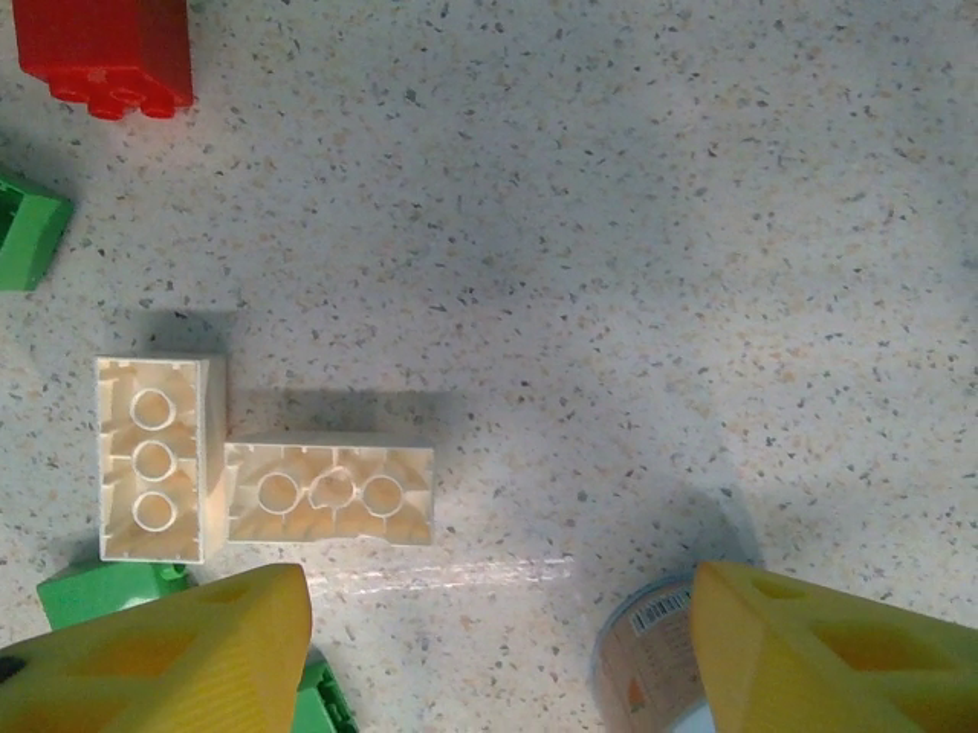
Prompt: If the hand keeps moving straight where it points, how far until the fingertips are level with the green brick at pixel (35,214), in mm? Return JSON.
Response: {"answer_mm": 110}

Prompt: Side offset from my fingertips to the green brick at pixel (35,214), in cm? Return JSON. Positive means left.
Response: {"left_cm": 13.7}

